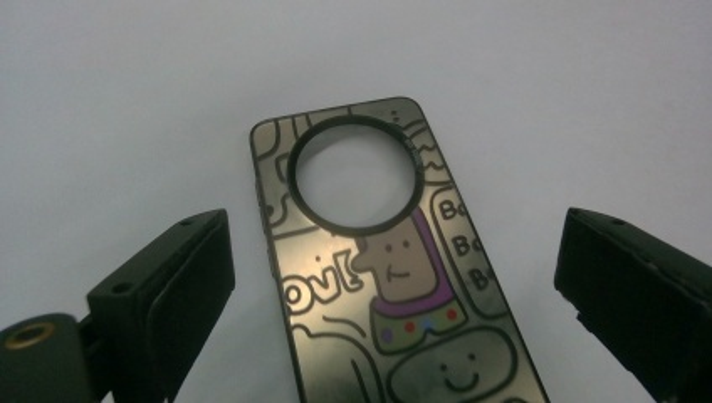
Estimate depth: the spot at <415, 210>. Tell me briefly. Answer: Approximately 0.15 meters.
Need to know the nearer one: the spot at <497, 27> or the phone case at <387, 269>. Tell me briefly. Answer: The phone case at <387, 269> is in front.
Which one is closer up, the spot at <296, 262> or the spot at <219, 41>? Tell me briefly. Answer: The spot at <296, 262> is nearer the lens.
